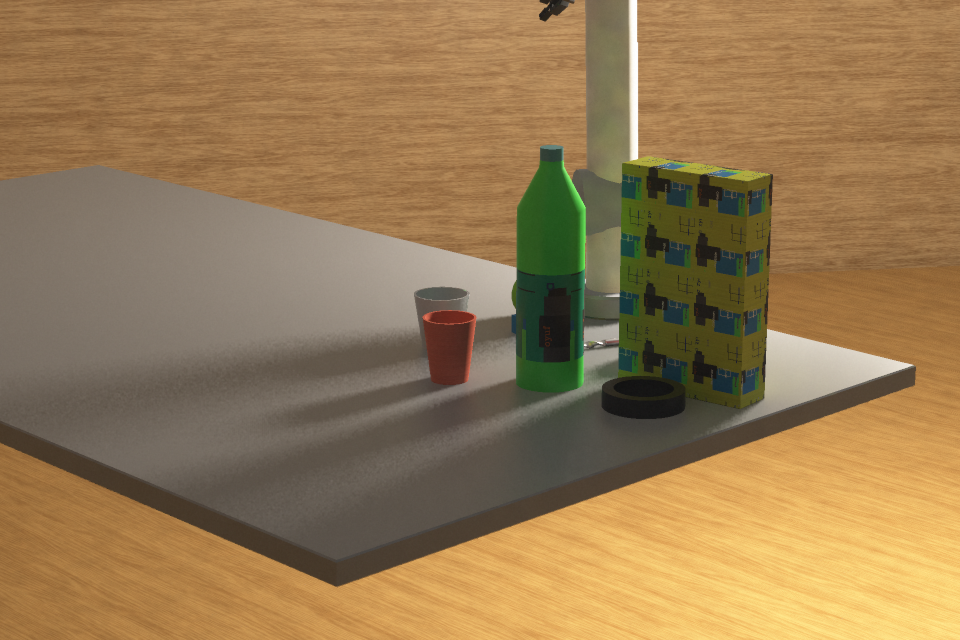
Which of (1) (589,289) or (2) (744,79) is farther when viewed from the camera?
(2) (744,79)

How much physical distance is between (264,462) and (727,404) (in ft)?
1.969

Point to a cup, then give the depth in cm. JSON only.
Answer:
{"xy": [449, 345], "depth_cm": 274.7}

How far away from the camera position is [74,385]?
2765 millimetres

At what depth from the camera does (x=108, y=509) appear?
446.8 centimetres

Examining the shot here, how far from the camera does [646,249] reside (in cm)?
270.9

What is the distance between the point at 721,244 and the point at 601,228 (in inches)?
17.52

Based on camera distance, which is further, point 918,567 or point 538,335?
point 918,567

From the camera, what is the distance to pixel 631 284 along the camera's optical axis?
2735 mm

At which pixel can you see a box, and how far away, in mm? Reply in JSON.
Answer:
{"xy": [695, 277], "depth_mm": 2670}

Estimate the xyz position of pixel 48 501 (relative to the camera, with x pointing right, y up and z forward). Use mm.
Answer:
(-913, -384, 4515)

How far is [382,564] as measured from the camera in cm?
222.5

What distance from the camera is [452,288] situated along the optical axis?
9.683ft

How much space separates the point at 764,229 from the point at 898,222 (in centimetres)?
393.2

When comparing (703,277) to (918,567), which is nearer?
(703,277)

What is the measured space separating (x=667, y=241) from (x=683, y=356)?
148 millimetres

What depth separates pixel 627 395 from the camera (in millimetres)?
2645

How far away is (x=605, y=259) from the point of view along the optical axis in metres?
3.077

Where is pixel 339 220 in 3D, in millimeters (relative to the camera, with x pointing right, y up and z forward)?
(-405, 287, 6154)
